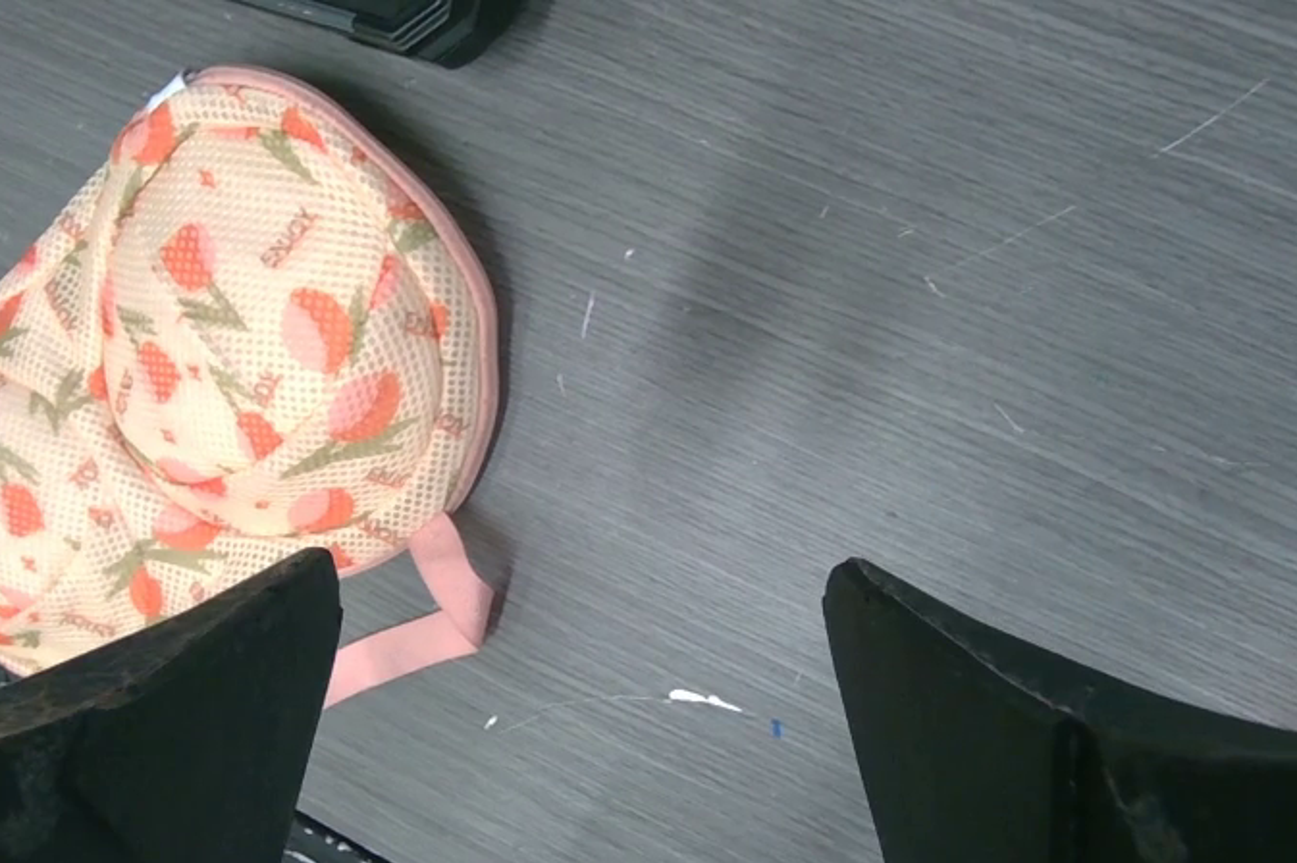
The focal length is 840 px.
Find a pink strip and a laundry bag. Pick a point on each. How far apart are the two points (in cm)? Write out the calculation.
Pink strip: pixel (440, 636), depth ≈ 33.4 cm
Laundry bag: pixel (201, 403), depth ≈ 28.1 cm
Difference across the image ≈ 11.4 cm
Depth difference = 33.4 - 28.1 = 5.3 cm
Distance = √(difference across the image² + depth difference²) = √(11.4² + 5.3²) = 12.6 cm
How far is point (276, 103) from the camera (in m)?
0.256
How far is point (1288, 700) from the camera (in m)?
0.261
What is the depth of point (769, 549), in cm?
29.2
